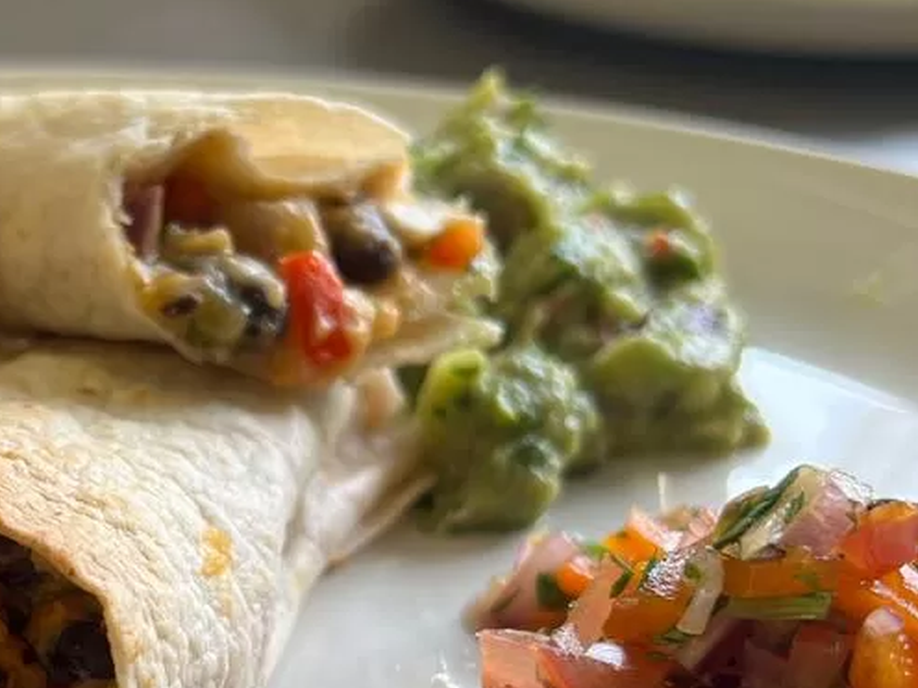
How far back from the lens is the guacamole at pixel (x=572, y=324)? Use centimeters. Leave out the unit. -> 41.7
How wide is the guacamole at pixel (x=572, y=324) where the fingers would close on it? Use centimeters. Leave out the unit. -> 5.9
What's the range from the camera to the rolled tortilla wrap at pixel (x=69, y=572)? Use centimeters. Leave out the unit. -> 31.0
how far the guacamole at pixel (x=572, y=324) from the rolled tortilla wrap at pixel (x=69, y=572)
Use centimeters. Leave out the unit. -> 13.4
